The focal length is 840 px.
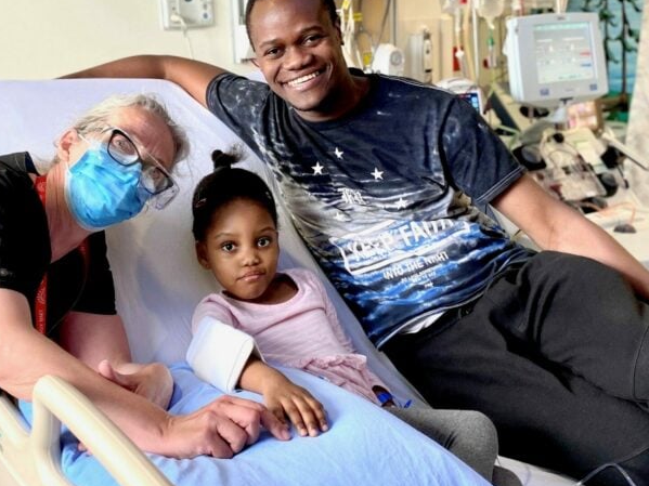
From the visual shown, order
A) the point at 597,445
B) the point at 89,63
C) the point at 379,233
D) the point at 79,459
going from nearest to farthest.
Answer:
1. the point at 79,459
2. the point at 597,445
3. the point at 379,233
4. the point at 89,63

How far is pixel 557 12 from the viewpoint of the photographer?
2.82m

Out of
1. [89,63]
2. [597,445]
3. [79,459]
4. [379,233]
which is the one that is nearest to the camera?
[79,459]

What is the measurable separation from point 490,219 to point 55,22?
1422mm

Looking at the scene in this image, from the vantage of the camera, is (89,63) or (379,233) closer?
(379,233)

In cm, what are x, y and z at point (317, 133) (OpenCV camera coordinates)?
(-1, -23, 179)

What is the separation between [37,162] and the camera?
1.55 metres

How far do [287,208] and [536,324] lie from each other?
2.00ft

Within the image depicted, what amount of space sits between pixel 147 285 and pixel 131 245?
0.09 metres

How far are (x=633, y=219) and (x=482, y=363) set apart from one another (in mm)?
1157

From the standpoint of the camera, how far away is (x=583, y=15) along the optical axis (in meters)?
2.77

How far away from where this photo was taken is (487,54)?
10.9 ft

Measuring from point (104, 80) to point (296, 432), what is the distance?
1036 mm

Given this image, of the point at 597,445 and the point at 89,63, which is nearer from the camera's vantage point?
the point at 597,445

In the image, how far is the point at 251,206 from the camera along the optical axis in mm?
1671

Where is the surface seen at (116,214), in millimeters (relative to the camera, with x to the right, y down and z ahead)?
(-335, -45, 1337)

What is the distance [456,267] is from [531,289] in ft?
0.52

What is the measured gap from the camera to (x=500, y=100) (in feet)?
10.5

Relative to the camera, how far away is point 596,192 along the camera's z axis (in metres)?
2.72

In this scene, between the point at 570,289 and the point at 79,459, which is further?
the point at 570,289

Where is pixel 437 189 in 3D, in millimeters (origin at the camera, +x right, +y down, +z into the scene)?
(237, -112, 1780)

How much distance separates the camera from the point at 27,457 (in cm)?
130

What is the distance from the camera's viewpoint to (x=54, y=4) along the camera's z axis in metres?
2.43
